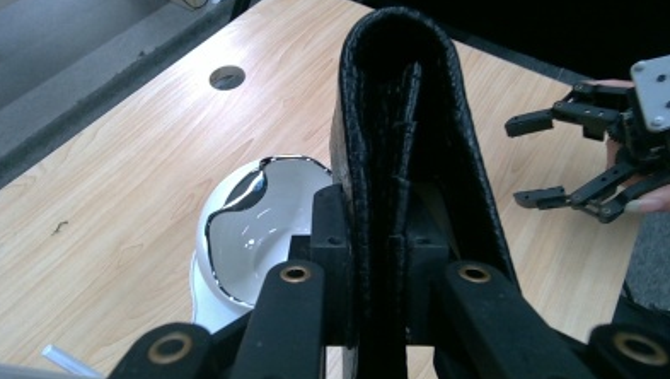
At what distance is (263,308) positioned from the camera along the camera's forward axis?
0.208 ft

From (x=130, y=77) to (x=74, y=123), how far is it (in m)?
0.251

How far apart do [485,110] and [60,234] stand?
0.511m

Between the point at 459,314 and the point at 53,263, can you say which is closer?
the point at 459,314

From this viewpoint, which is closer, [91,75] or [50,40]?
[91,75]

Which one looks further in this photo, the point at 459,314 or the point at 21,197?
the point at 21,197

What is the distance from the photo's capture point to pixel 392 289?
0.260 ft

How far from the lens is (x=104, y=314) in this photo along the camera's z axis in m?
0.335

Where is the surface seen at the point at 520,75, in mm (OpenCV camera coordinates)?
(253, -154, 510)

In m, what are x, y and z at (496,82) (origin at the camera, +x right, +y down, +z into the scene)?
(0.217, -0.143, 0.502)

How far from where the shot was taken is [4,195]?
15.79 inches

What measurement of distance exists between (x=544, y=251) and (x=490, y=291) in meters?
0.359

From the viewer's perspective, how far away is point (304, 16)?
578 millimetres

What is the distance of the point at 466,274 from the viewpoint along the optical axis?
73 mm

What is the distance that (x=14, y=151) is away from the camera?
1.147 m

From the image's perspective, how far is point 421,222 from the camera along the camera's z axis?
0.287 feet

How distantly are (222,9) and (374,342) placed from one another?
171.4 centimetres

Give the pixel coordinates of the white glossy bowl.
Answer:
[254,227]
